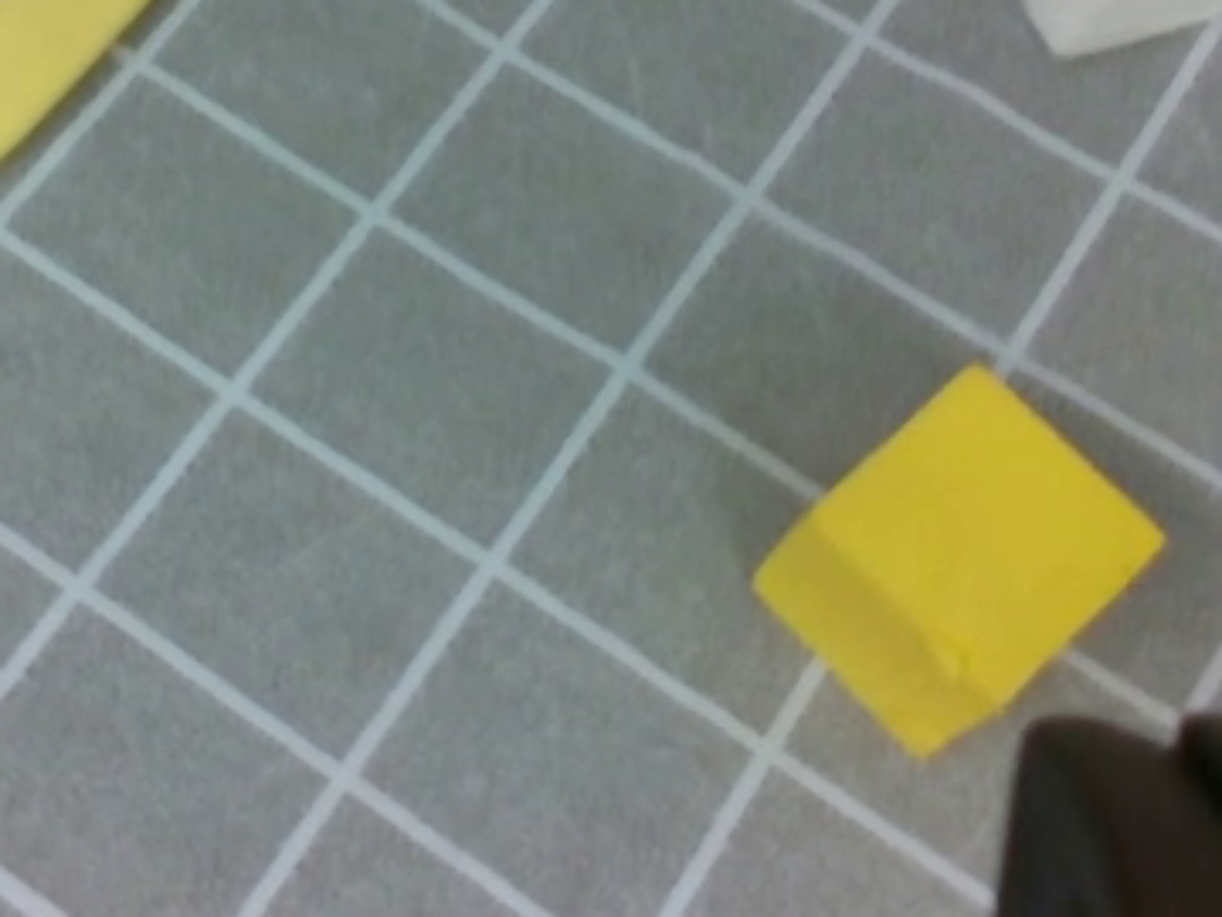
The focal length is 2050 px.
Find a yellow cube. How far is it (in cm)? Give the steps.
Position in the image: (962, 555)
Edge pixels: (839, 676), (1070, 445)
Size in the image = sqrt((1070 - 839)^2 + (676 - 445)^2) = 327 px
Physical size: about 5.1 cm
Depth = focal length * physical size / size in the image = 2050 * 5.1 / 327 = 32.0 cm
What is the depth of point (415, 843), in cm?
32.0
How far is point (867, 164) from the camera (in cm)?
37.5
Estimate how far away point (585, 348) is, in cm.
35.6
